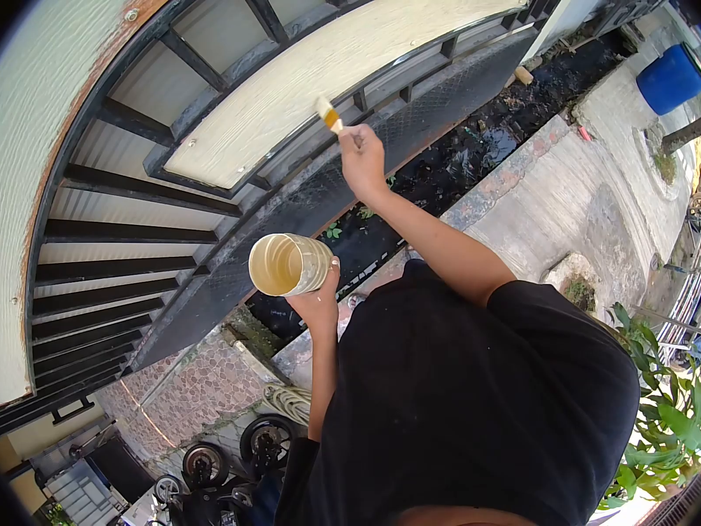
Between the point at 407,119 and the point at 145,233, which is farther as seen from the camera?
the point at 407,119

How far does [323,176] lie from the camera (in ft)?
2.526

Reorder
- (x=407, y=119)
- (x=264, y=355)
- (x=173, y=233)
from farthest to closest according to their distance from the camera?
(x=264, y=355) → (x=407, y=119) → (x=173, y=233)

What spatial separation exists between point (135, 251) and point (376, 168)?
523 millimetres

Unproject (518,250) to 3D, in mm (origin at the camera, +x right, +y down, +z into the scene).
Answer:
(955, -71, 1324)

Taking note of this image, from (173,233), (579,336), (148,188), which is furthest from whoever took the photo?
(173,233)

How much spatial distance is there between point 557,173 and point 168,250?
1.957m

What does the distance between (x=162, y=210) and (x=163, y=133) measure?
0.234 meters

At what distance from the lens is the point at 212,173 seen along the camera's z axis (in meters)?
0.421

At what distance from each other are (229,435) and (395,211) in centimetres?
227.8

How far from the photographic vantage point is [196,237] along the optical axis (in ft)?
1.818

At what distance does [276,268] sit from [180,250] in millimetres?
361

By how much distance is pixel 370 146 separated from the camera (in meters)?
0.404

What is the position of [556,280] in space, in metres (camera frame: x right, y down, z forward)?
(1.174, 0.097, 1.207)

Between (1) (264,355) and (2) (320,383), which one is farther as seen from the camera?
(1) (264,355)

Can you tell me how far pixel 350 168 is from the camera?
401 millimetres

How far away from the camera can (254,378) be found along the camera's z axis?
1.547 m

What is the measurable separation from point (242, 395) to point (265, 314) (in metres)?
0.617

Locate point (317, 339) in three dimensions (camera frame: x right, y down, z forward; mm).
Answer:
(-55, 126, 432)

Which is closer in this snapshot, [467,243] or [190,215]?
[467,243]

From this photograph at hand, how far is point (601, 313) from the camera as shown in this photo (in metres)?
1.137

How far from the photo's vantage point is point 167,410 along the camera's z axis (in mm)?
1745

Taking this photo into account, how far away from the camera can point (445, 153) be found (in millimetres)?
1632
